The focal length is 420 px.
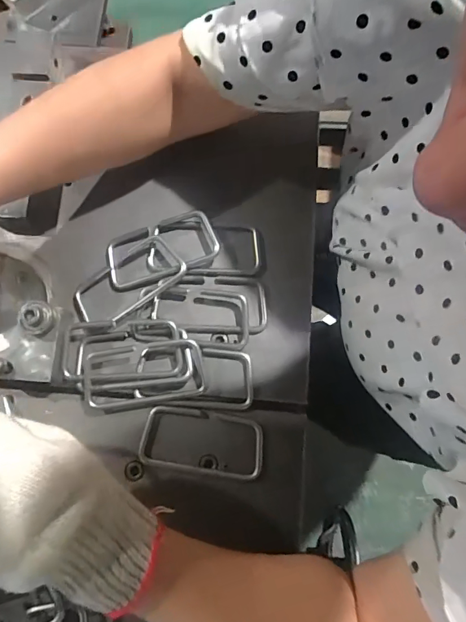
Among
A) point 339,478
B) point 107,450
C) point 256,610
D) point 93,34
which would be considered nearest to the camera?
point 256,610

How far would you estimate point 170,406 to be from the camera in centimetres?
37.4

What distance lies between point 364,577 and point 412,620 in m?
0.042

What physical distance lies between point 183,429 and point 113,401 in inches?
2.62

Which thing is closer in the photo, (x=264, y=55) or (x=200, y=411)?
(x=264, y=55)

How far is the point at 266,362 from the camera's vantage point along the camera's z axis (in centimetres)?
38.2

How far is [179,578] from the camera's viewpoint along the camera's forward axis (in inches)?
10.73

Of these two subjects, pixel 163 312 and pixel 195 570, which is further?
pixel 163 312

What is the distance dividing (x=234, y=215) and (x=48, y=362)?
8.48 inches

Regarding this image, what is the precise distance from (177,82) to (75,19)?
0.212 m

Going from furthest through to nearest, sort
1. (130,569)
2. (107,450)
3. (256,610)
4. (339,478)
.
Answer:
1. (339,478)
2. (107,450)
3. (256,610)
4. (130,569)

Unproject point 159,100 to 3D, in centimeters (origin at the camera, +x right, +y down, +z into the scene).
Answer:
(-6.1, -17.5, 35.2)

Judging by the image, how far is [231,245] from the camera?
39.8 cm

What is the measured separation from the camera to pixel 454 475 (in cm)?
28.1

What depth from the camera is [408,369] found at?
1.062 ft

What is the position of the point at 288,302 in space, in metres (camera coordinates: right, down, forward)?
(0.051, -0.008, 0.391)

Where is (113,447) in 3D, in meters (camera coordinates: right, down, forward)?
(-0.105, 0.120, 0.372)

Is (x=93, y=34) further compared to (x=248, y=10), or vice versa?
(x=93, y=34)

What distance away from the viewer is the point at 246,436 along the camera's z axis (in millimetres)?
370

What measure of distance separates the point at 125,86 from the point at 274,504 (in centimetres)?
36.3

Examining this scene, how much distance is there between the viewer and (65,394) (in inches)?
15.05

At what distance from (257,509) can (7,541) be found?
195 mm

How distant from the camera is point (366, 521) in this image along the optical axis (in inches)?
44.86
